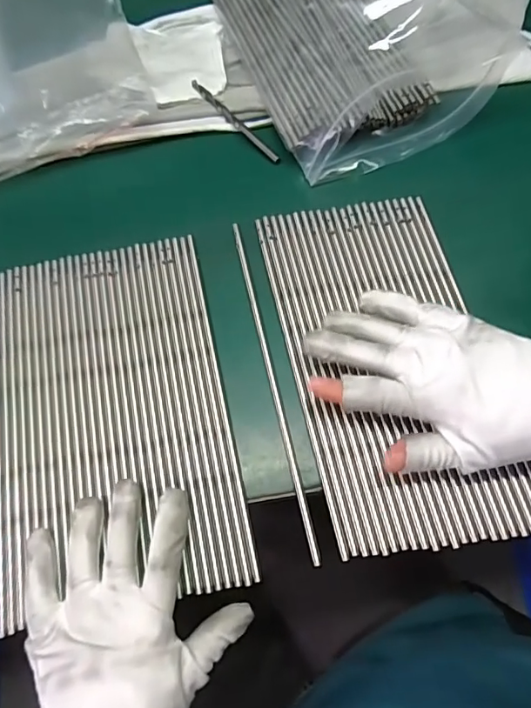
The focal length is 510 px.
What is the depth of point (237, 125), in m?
0.432
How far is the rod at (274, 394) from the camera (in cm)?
35.5
